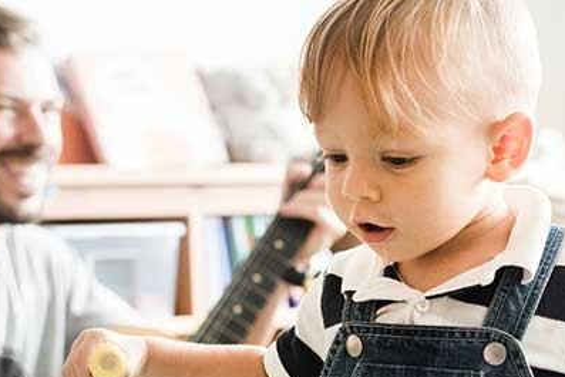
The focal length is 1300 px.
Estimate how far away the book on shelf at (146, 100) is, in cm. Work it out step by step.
Opposite edges: (67, 58), (227, 162)
Actual size ~ 33.9 cm
Apparent size = sqrt((227 - 67)**2 + (162 - 58)**2) = 191 px
Depth = focal length * actual size / apparent size = 1300 * 33.9 / 191 = 230.7 cm
